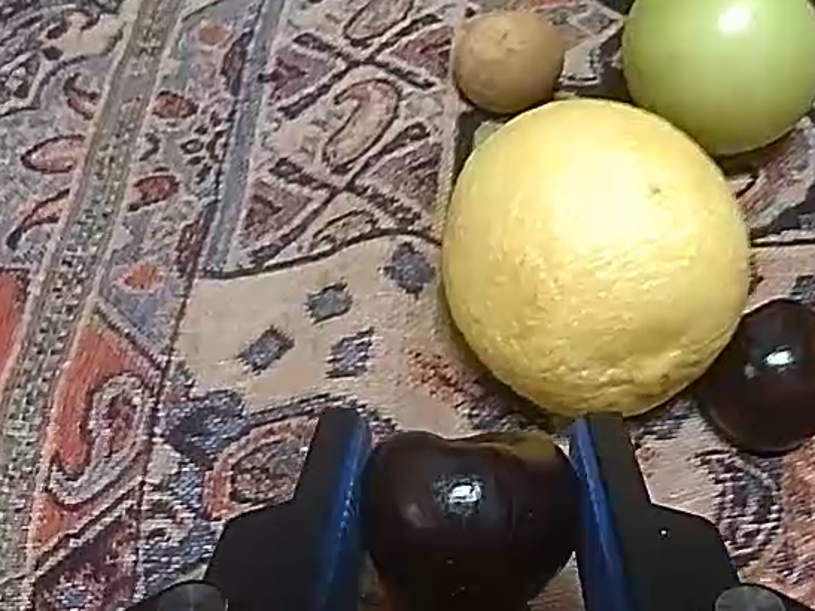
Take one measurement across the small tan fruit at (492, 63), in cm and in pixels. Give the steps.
True span ≈ 2.5 cm
Opposite edges: (453, 63), (562, 63)
Apparent span = 562 − 453 = 109 px
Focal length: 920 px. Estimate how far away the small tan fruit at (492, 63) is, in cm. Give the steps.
Distance = focal length × true span / apparent span = 920 × 2.5 / 109 = 21.1 cm
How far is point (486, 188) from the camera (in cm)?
15.7
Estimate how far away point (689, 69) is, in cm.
19.4
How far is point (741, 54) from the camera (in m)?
0.19
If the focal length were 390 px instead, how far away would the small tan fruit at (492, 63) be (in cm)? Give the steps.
Distance = focal length × true span / apparent span = 390 × 2.5 / 109 = 8.9 cm
